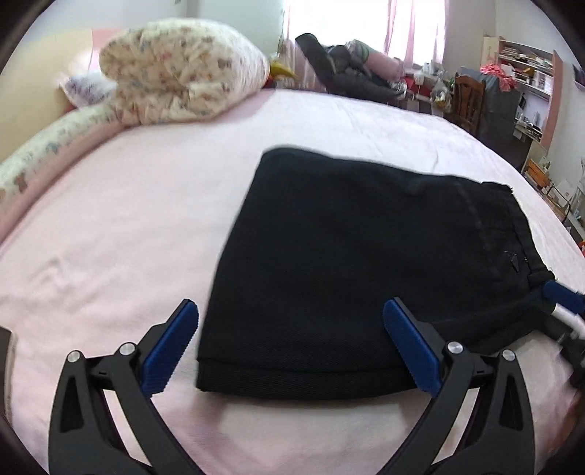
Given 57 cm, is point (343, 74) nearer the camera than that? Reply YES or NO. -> NO
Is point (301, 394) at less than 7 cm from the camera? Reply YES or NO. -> NO
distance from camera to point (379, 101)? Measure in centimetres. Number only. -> 125.8
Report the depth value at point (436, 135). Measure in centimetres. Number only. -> 63.7
